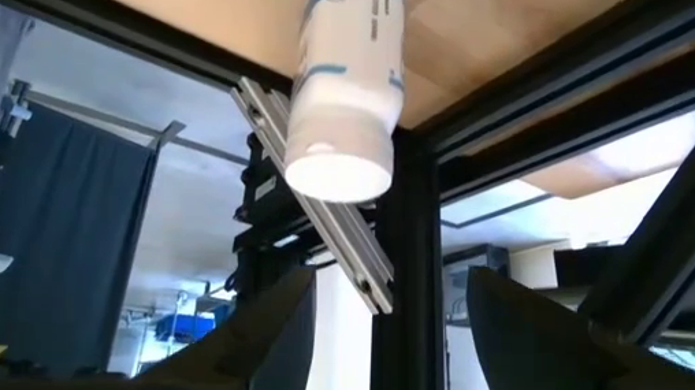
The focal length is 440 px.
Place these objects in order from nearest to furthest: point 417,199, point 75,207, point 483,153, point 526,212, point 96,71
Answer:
1. point 417,199
2. point 483,153
3. point 96,71
4. point 75,207
5. point 526,212

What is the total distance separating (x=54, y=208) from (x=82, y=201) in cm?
9.9

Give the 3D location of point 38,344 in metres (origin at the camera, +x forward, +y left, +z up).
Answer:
(1.406, 0.989, -0.479)

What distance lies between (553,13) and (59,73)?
65.65 inches

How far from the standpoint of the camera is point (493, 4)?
0.186 metres

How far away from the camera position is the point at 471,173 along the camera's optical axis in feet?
0.947

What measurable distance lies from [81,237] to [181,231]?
3.203ft

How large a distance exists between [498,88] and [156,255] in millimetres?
2969

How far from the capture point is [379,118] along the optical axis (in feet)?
0.502

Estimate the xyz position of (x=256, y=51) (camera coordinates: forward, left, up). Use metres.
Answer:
(0.223, 0.046, 0.072)

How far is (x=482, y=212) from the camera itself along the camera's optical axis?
2.164 metres

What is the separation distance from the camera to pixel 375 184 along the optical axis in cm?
16.0

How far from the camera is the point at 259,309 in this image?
2.95 inches

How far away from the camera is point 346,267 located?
0.237 m

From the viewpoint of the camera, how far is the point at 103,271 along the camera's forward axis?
64.06 inches

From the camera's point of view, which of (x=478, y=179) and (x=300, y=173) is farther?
(x=478, y=179)

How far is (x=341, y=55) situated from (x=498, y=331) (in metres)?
0.107

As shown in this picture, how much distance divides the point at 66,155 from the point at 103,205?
220 millimetres

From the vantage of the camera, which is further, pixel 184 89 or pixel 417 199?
pixel 184 89

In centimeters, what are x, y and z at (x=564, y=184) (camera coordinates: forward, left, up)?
(31.8, -15.9, 0.8)

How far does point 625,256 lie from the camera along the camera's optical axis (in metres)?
0.150

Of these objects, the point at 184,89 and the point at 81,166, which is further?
the point at 81,166

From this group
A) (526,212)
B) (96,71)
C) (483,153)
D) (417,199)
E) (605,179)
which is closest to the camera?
(417,199)
